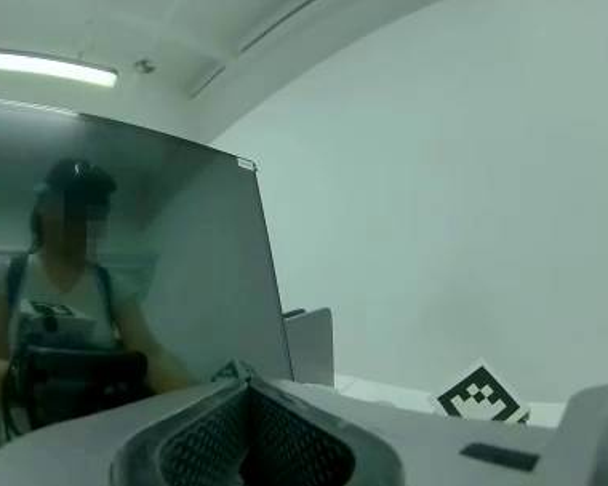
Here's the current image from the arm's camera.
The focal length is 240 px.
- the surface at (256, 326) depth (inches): 8
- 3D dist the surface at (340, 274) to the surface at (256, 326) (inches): 51
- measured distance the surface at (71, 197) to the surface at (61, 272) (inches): 2
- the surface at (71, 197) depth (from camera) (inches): 4
